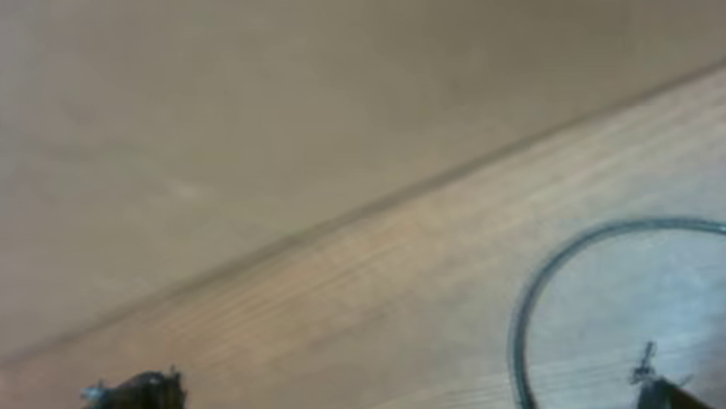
Operator: Of pixel (698, 342) and pixel (104, 196), which has the smaller depth?
Robot: Pixel (698, 342), it seems.
Operator: From where this photo was taken, how far away is pixel (369, 0)? A rough figure will do.
Robot: 9 inches or so.
Operator: How far is it from pixel (608, 245) over to pixel (369, 0)? A rough figure will do.
Robot: I get 8 inches.
Operator: Along the viewing direction, how far away is pixel (536, 251)? A rough figure will do.
Robot: I'd estimate 13 inches.
Operator: Q: distance between pixel (698, 342) and pixel (473, 404)? A rough figure will do.
Robot: That's roughly 5 inches.
Operator: How far into the scene is pixel (473, 404), counting from the camera? A rough figure will do.
Robot: Looks like 13 inches.
Operator: Okay, pixel (62, 223) versus pixel (608, 245): which one's closer to the camera?
Robot: Closer: pixel (608, 245)
